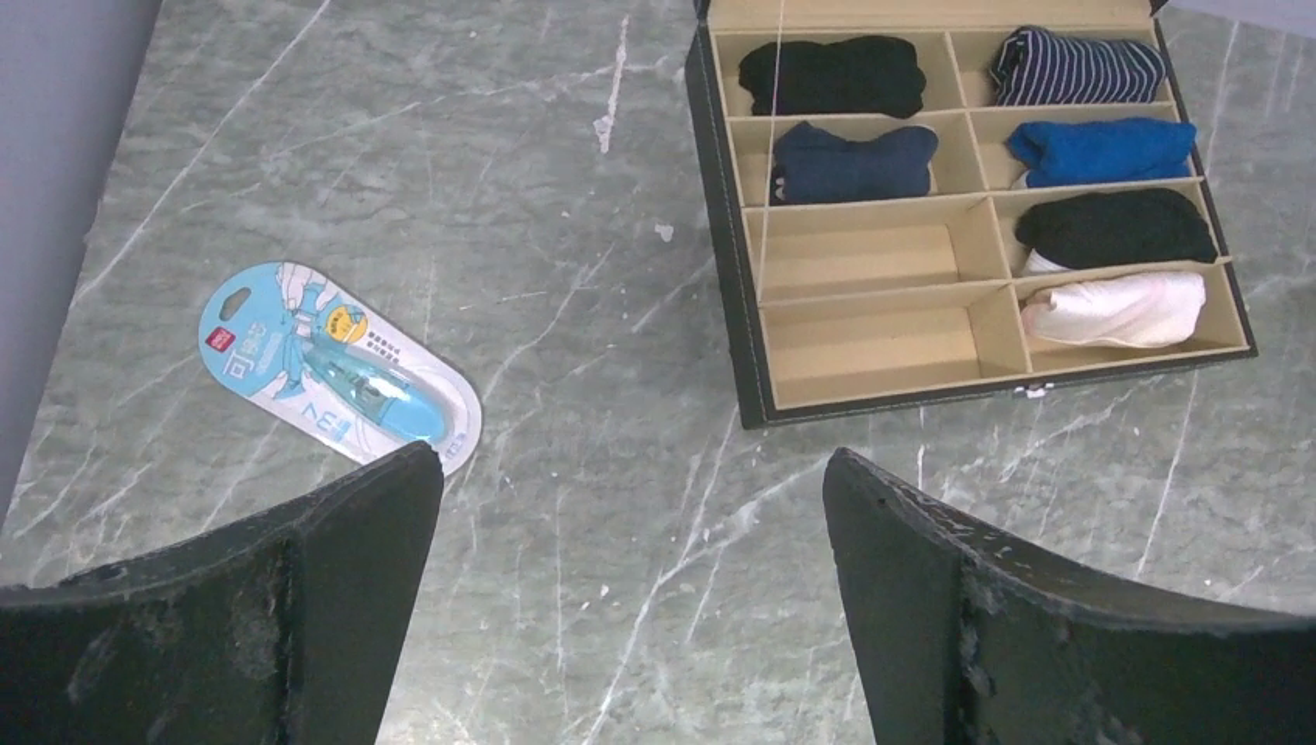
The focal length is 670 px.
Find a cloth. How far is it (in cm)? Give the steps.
Location: (1052, 69)
Opposite edges: (990, 65), (1166, 65)
Apparent size = 1166 - 990 = 176 px
Physical size ~ 12.0 cm
Distance = focal length * physical size / apparent size = 670 * 12.0 / 176 = 45.7 cm
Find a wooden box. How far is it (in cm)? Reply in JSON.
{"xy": [834, 317], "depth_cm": 42.5}
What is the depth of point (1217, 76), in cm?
53.2
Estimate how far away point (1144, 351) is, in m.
0.446
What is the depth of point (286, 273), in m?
0.383
